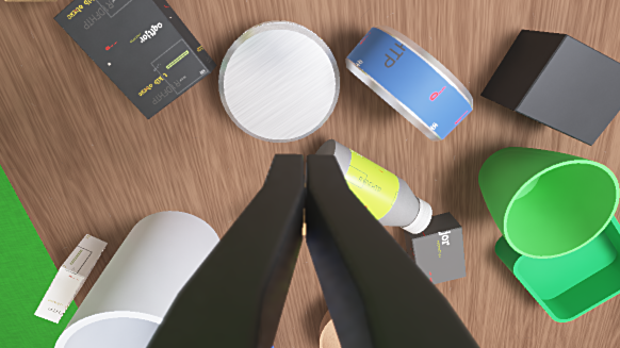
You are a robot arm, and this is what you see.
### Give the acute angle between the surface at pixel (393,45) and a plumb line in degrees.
37 degrees

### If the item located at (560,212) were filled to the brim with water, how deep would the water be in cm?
5.7 cm

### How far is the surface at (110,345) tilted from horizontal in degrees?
88 degrees

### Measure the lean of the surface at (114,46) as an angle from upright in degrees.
90 degrees

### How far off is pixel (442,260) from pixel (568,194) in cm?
11.7 cm

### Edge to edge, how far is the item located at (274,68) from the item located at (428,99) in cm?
0.6 cm

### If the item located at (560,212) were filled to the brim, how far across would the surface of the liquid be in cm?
8.2 cm

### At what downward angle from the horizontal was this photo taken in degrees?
62 degrees

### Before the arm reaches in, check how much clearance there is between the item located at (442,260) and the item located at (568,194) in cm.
2.6 cm

